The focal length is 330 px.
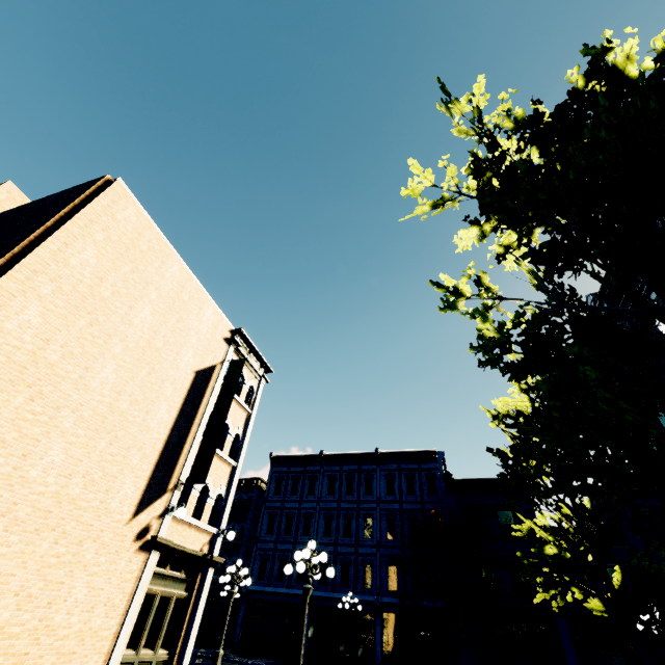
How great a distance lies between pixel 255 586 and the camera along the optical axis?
81.2 feet

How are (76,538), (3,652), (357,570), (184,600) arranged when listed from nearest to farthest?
(3,652) → (76,538) → (184,600) → (357,570)

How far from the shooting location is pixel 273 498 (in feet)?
95.5

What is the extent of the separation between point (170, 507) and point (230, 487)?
330 cm

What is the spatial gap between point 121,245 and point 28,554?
26.2ft

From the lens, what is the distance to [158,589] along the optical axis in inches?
396

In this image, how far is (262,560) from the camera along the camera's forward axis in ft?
85.5

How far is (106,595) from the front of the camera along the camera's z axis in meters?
8.38

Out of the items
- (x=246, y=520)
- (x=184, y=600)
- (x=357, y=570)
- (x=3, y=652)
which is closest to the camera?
(x=3, y=652)

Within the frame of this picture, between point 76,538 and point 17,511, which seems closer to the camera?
point 17,511

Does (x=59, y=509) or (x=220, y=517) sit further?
(x=220, y=517)

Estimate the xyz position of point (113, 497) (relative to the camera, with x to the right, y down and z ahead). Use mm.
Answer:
(-5854, 4408, 8898)

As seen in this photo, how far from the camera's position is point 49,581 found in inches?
286

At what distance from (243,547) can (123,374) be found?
24790mm

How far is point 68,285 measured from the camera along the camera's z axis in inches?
336

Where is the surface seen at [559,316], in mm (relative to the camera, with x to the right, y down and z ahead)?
(4436, -315, 6496)

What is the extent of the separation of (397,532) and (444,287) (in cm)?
2269

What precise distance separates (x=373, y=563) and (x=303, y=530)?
600cm

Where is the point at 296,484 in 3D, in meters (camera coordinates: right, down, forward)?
(-3.16, 13.41, 29.28)

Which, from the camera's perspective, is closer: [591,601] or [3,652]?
[3,652]

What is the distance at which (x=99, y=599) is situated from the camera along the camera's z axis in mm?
8195

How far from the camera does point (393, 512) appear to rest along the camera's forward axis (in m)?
25.5

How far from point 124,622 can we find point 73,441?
16.4ft
